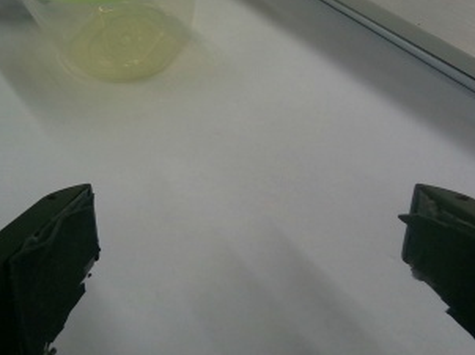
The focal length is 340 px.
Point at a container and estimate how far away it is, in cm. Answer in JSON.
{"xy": [117, 32], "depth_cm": 21.7}
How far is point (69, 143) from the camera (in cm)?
17.0
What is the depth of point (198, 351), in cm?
12.1
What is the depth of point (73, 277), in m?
0.077
